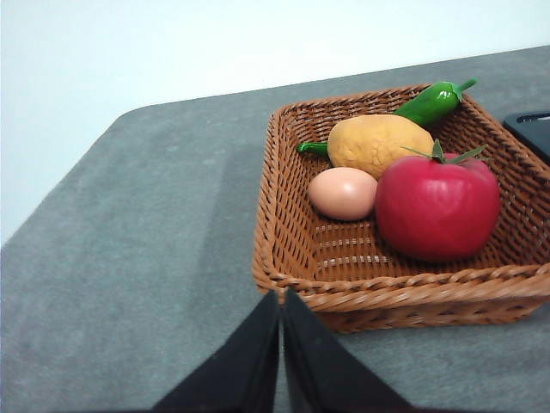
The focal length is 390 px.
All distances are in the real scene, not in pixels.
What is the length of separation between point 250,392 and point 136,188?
1.342ft

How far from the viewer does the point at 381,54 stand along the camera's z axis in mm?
683

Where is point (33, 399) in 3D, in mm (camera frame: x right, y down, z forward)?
(-151, 117, 237)

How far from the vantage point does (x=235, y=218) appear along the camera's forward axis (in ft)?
1.211

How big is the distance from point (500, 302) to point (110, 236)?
0.325m

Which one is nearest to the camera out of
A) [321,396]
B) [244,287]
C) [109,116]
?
[321,396]

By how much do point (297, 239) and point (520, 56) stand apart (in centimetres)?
60.9

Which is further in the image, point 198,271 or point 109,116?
point 109,116

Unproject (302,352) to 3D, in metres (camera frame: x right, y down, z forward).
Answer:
(0.005, 0.032, 0.085)

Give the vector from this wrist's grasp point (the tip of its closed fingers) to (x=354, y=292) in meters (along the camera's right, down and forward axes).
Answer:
(0.035, 0.013, 0.072)

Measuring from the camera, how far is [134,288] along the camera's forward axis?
0.308m

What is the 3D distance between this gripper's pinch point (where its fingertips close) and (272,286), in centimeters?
8.3

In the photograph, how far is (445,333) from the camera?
238 millimetres

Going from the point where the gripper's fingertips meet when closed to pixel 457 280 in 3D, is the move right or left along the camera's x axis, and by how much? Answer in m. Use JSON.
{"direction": "right", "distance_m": 0.085}

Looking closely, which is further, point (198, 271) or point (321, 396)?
point (198, 271)

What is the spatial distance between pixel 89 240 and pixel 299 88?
447mm

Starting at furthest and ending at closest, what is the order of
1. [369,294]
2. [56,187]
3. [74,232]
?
[56,187], [74,232], [369,294]

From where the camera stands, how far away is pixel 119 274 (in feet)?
1.065

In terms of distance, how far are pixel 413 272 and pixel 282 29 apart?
0.518 metres

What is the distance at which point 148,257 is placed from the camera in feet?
1.110

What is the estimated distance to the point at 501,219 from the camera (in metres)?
0.280

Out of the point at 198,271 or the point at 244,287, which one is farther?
the point at 198,271

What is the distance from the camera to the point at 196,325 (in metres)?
0.268

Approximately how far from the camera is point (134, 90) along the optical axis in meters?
0.689

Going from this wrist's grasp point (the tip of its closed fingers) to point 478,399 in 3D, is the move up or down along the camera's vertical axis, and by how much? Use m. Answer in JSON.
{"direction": "down", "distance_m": 0.070}

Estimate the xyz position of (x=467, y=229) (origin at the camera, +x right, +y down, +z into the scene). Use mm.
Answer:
(109, 13, 230)

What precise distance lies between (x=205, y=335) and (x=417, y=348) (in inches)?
5.27
